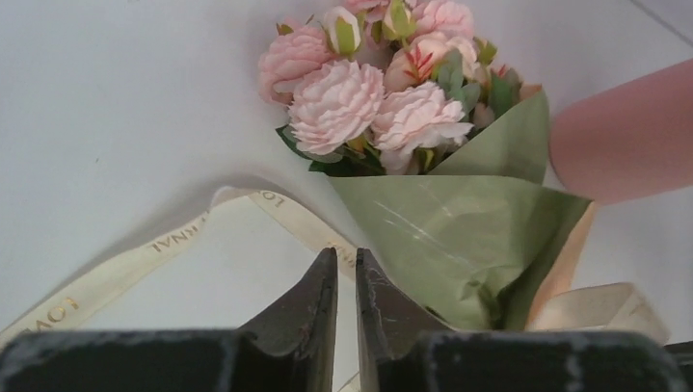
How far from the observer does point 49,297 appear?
26.3 centimetres

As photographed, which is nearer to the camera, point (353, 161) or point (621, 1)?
point (353, 161)

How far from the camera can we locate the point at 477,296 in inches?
10.87

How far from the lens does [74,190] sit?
279 millimetres

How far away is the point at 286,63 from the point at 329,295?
0.232 meters

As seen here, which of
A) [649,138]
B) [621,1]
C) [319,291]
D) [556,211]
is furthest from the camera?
[621,1]

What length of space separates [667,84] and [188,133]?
409mm

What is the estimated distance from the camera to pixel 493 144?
28.6 cm

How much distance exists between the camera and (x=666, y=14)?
2.077ft

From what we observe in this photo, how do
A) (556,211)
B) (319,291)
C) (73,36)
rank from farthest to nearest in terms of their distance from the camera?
(73,36)
(556,211)
(319,291)

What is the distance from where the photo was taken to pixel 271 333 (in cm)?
7.4

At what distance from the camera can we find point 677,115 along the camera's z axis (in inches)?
13.63

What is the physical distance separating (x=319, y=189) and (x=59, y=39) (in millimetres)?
215

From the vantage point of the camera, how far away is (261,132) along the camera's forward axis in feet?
1.112

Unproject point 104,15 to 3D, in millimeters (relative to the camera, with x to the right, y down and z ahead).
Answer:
(-179, -133, 308)

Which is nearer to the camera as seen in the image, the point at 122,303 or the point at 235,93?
the point at 122,303

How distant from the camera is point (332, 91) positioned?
0.270 m

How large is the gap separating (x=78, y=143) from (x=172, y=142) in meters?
0.060

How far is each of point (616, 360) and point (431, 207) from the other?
243 mm

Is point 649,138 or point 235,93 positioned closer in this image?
point 235,93

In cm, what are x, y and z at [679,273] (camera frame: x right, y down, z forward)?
(43.0, 10.0, 52.3)

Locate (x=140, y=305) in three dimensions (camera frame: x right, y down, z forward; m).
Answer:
(-0.141, 0.075, 0.282)

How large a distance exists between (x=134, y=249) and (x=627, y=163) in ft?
1.420
